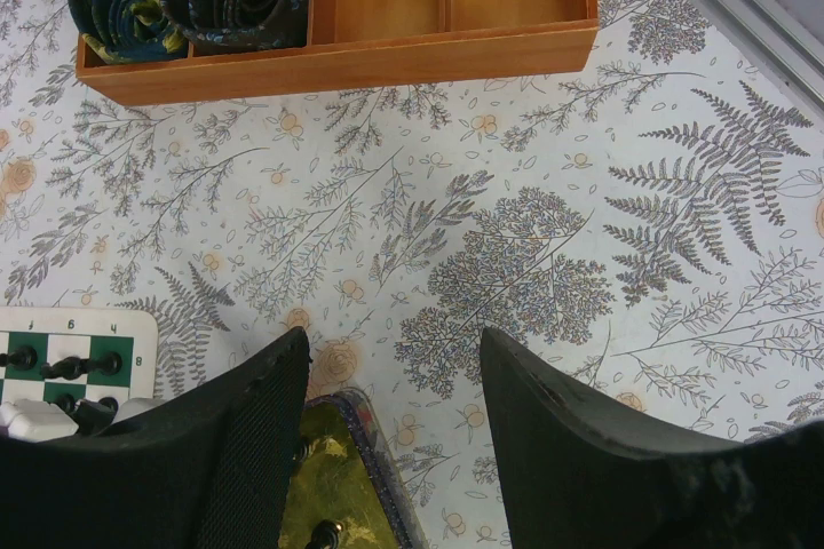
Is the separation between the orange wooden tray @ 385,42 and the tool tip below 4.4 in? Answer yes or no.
No.
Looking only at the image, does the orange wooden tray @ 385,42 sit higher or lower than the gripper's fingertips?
Higher.
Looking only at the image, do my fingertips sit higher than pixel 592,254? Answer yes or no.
No.
